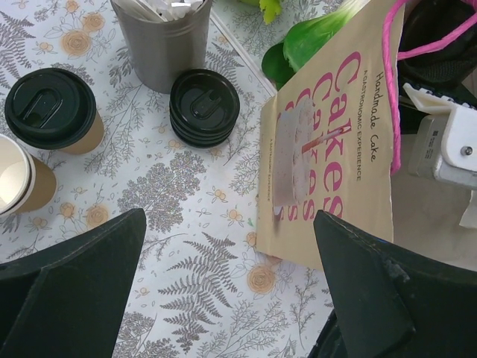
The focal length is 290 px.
If this picture were rotated 90 degrees counterclockwise, which of the takeout coffee at column 52, row 113 or the coffee cup at column 27, row 180 would be further left?
The takeout coffee.
Suppose you tipped the photo onto its side so its top edge faced right. Which of the coffee cup at column 27, row 180 or the takeout coffee at column 52, row 113 would sit nearer the left edge?
The coffee cup.
